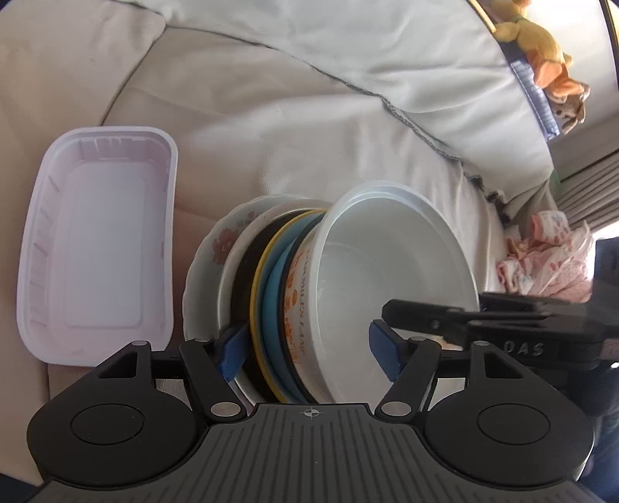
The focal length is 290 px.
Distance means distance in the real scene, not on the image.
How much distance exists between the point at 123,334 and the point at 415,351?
18.3 centimetres

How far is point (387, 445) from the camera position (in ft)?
0.16

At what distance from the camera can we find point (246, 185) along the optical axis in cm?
25.4

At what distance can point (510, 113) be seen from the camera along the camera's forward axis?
0.51 m

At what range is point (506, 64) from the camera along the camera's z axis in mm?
390

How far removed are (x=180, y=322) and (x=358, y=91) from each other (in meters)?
0.44

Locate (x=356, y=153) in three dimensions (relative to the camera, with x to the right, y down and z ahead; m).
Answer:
(0.062, -0.134, 0.363)

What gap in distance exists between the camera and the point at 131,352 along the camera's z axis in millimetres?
84

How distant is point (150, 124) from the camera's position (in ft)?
0.73

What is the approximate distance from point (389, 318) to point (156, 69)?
0.34m

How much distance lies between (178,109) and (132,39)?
5.98 inches

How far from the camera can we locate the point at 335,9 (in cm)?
32.1

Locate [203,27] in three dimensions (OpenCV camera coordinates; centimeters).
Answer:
(-15.0, -32.2, 29.5)

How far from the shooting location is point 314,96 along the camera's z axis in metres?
0.34

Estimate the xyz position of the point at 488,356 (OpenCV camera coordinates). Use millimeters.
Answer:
(59, 34, 78)

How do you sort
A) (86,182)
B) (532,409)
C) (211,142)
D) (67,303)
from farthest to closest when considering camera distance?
(211,142)
(86,182)
(67,303)
(532,409)

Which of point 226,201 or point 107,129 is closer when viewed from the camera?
point 107,129

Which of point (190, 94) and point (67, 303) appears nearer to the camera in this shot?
point (67, 303)

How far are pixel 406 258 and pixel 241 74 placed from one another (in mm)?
287

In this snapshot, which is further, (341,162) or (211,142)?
(341,162)

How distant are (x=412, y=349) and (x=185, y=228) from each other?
18.5cm

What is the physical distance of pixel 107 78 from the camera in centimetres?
20.6

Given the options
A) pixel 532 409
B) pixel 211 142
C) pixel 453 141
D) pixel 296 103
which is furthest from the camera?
pixel 453 141
